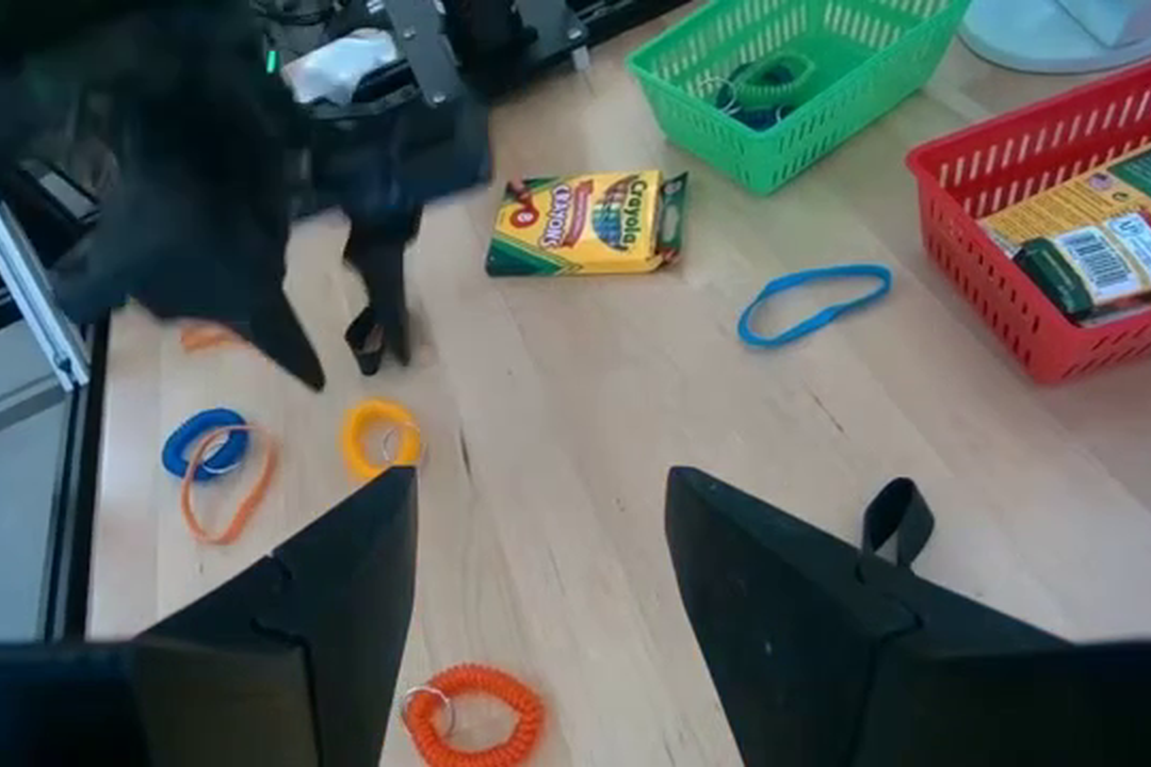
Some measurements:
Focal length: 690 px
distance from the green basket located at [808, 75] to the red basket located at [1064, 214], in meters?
0.166 m.

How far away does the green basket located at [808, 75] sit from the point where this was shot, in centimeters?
40.7 cm.

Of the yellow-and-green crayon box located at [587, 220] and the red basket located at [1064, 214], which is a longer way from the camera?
The yellow-and-green crayon box.

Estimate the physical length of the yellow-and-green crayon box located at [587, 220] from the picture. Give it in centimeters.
11.0 cm.

